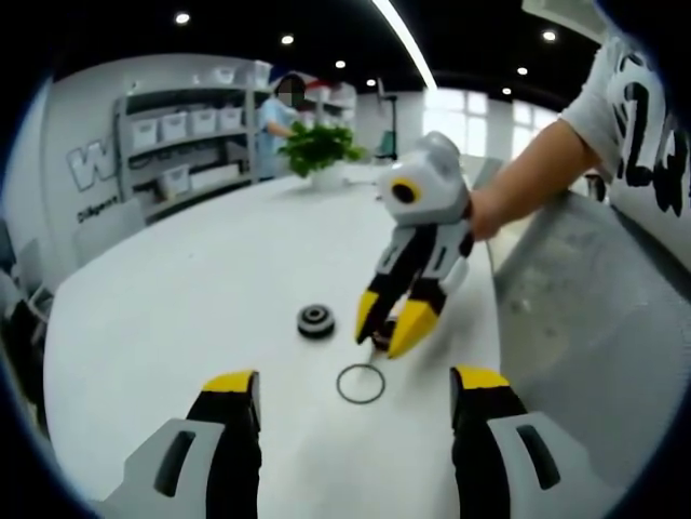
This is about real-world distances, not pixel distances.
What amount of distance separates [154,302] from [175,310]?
2.69 inches

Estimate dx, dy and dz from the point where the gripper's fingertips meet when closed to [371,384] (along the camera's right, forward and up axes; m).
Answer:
(0.015, 0.074, -0.049)

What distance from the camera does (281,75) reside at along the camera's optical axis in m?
2.60

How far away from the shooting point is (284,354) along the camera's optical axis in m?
0.22

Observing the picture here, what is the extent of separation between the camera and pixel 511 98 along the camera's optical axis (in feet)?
9.80

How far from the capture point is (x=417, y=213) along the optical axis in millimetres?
203

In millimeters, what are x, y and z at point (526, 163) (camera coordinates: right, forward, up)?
(237, 222, 139)

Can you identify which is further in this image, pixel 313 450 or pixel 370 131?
pixel 370 131

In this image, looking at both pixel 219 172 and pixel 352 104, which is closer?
pixel 219 172

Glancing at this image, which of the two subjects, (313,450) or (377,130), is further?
(377,130)

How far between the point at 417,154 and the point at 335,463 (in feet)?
0.86

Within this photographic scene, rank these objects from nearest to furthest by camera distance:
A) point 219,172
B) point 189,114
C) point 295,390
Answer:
point 295,390 < point 189,114 < point 219,172

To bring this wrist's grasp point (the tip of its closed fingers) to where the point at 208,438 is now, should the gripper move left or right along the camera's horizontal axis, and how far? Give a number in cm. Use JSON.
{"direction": "left", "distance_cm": 4.7}

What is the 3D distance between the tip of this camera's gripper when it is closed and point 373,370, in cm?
9.8

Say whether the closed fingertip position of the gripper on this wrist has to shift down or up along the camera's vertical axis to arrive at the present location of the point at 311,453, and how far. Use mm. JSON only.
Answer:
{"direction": "down", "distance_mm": 84}

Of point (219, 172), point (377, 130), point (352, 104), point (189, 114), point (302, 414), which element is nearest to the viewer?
point (302, 414)

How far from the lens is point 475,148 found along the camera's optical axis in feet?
12.93

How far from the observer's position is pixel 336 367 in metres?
0.21

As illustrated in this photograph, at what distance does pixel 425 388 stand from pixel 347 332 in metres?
0.11

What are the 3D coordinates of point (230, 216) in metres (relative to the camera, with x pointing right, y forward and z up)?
(-0.401, 0.676, 0.163)

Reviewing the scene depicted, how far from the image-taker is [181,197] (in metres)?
1.67

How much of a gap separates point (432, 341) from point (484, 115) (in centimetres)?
538.3

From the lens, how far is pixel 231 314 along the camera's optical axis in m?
0.27

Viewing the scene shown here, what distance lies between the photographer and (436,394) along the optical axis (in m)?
0.17

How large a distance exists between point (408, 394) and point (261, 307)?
0.21m

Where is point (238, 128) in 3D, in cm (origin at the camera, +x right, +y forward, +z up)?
(-118.5, 187.6, 143.9)

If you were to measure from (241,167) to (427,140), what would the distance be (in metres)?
2.91
